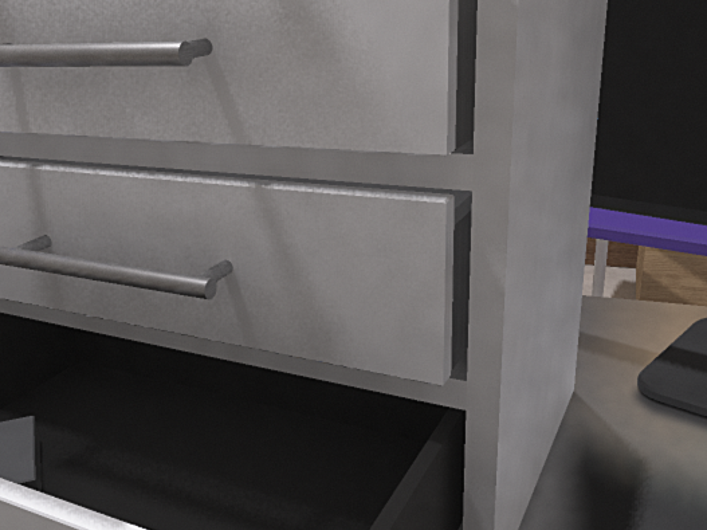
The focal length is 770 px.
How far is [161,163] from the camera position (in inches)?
16.55

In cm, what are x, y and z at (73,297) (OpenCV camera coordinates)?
(-17.6, 2.0, 47.0)

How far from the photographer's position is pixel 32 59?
0.373 metres

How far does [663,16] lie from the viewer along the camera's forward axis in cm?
60.9

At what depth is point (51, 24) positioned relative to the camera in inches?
15.94

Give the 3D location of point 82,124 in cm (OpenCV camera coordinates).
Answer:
(-15.1, -7.8, 41.9)

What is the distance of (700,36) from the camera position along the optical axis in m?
0.596

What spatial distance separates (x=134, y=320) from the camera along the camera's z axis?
17.85 inches

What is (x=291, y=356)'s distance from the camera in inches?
16.26

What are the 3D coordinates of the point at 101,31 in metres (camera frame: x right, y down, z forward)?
(-0.131, -0.121, 0.393)

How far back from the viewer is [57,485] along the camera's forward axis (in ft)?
1.608

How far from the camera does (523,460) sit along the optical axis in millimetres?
465
